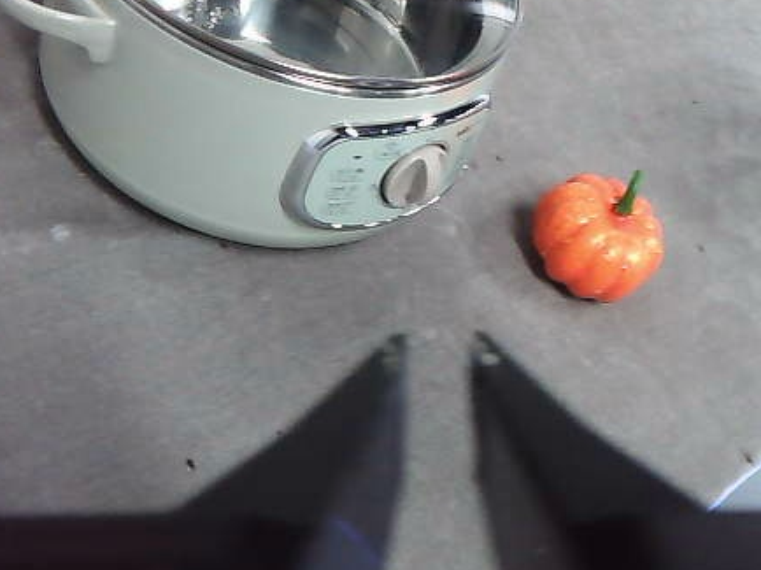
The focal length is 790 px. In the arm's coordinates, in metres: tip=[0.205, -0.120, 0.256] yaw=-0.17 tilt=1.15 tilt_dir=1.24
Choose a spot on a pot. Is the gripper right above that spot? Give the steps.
Pot: at (218, 113)
Going straight down, the gripper lands: below the image
Error right in the image ~ -0.054 m
Error up in the image ~ 0.200 m
Image right, in the arm's axes = (cos(yaw), sin(yaw)) = (cos(-0.17), sin(-0.17)) = (0.986, -0.169)
Image up, in the arm's axes = (-sin(yaw), cos(yaw)) = (0.169, 0.986)
Move = error right * image right + error up * image up = -0.054 * (0.986, -0.169) + 0.200 * (0.169, 0.986) = (-0.019, 0.206) m
Target = tip + move = (0.205, -0.120) + (-0.019, 0.206) = (0.186, 0.086) m
Distance to move = sqrt((-0.019)**2 + 0.206**2) = 0.207 m
Lined up (within 0.02 m)? 0.207 >= 0.02, so no
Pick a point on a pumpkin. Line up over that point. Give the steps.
Pumpkin: at (600, 237)
Going straight down, the gripper lands: below the image
Error right in the image ~ 0.175 m
Error up in the image ~ 0.245 m
Image right, in the arm's axes = (cos(yaw), sin(yaw)) = (cos(-0.17), sin(-0.17)) = (0.986, -0.169)
Image up, in the arm's axes = (-sin(yaw), cos(yaw)) = (0.169, 0.986)
Move = error right * image right + error up * image up = 0.175 * (0.986, -0.169) + 0.245 * (0.169, 0.986) = (0.214, 0.212) m
Target = tip + move = (0.205, -0.120) + (0.214, 0.212) = (0.419, 0.092) m
Distance to move = sqrt(0.214**2 + 0.212**2) = 0.301 m
Lined up before moving (within 0.02 m)? 0.301 >= 0.02, so no
